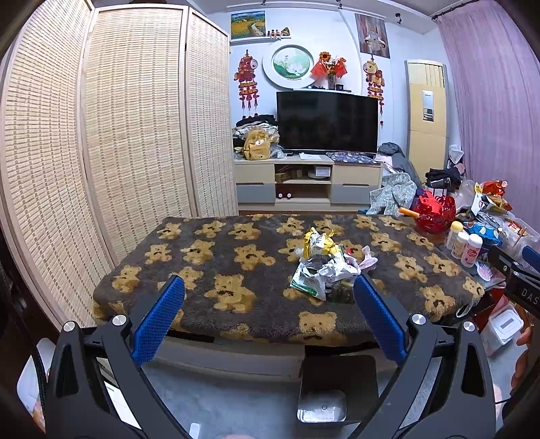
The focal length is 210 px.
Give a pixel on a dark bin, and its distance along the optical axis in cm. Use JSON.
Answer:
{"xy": [338, 388], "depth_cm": 34.8}

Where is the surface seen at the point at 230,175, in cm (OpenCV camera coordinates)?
(-26.7, -27.6, 133.4)

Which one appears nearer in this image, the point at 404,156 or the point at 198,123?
the point at 198,123

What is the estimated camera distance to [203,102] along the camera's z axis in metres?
0.92

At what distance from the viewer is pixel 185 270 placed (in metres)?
0.54

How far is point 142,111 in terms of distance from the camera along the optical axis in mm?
655

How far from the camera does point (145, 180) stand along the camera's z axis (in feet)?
2.50

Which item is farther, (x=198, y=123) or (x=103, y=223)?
(x=198, y=123)

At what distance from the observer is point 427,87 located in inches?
52.08

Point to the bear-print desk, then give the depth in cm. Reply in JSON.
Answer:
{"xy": [216, 270], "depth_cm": 53.7}

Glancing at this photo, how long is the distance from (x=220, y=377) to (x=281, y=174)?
161.0 cm

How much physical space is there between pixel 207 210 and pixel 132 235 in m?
0.44

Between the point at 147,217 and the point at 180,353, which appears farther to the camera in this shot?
the point at 147,217

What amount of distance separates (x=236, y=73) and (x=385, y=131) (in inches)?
70.80

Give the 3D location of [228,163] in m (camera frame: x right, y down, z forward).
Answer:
(-0.272, -0.352, 1.299)

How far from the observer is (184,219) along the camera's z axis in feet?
2.76

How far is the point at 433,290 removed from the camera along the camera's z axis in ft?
1.29

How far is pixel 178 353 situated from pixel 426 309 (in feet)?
2.37

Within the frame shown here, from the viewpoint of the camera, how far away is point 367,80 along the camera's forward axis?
5.813 feet
